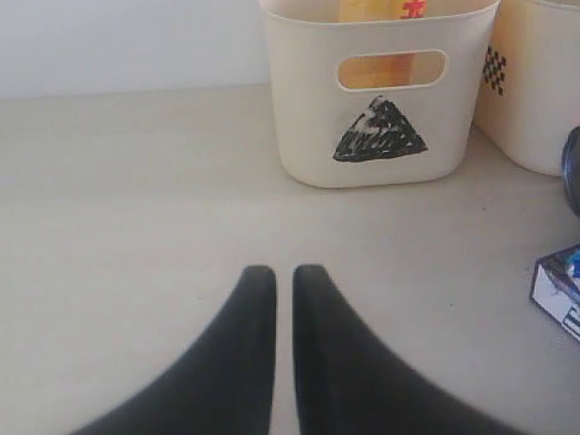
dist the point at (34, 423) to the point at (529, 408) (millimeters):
258
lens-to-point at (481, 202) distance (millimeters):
478
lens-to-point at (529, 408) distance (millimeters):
330
